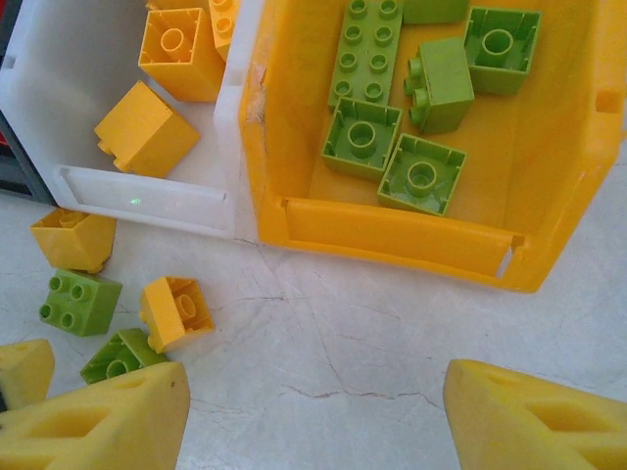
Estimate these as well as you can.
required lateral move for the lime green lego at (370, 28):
right
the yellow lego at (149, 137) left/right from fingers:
left: 86mm
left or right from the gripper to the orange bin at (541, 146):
right
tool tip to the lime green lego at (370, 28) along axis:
165mm
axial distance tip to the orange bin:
81mm
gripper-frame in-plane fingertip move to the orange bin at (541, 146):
right: 89mm, then up: 38mm
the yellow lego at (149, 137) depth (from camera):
202mm
